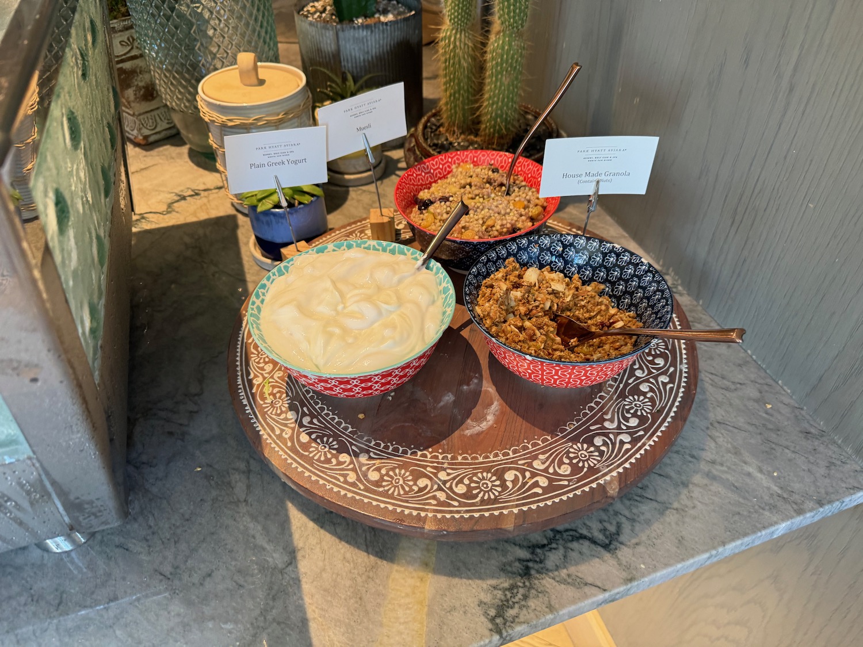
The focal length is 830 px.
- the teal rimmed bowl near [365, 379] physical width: 0.152 meters.
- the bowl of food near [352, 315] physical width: 0.161 meters.
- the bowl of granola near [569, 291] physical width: 0.170 meters.
